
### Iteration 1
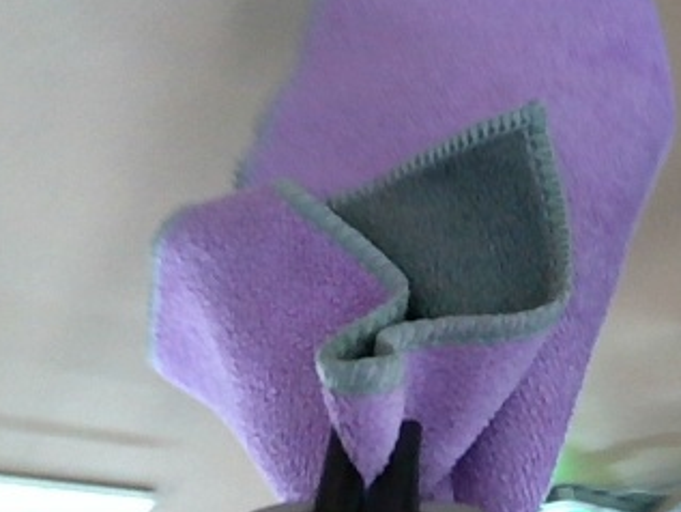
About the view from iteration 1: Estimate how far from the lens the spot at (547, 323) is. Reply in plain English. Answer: It's 158 mm away.
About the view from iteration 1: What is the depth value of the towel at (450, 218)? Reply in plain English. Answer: The towel at (450, 218) sits about 178 mm away.

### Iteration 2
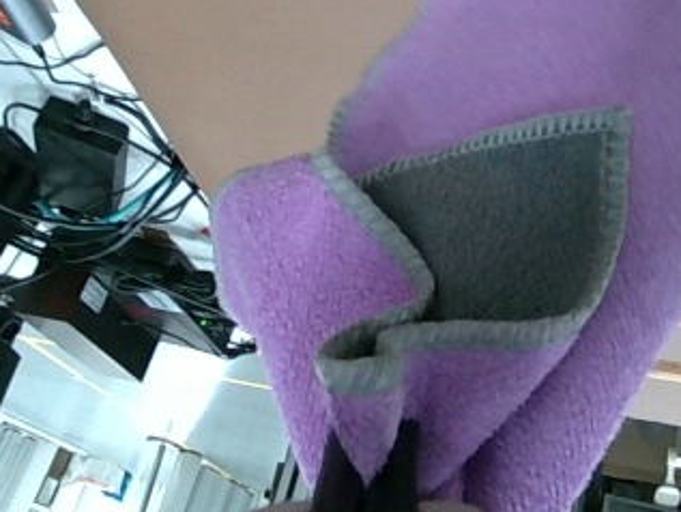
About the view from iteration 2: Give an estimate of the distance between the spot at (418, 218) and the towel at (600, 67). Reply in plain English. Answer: 59 mm
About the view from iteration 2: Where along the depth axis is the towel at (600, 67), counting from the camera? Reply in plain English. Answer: It's about 188 mm away.
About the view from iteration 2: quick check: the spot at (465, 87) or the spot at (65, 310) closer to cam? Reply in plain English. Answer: The spot at (465, 87) sits closer.
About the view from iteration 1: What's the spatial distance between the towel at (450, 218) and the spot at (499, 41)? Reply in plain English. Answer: Looks like 70 mm.
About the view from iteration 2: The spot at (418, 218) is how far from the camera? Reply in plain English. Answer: 176 mm, roughly.
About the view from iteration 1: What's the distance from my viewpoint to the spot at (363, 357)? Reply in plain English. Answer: 156 mm or so.
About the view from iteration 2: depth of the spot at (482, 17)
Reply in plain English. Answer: It's about 201 mm away.
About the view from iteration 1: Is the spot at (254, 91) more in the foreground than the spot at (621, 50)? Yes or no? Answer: No
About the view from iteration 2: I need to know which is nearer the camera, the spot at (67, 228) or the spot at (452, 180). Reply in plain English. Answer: The spot at (452, 180) is closest.
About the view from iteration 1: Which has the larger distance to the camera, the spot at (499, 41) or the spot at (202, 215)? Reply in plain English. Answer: The spot at (499, 41) lies farther out.
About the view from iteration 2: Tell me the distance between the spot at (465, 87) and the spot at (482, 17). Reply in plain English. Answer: 21 mm
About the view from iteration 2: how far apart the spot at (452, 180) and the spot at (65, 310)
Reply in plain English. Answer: approx 949 mm
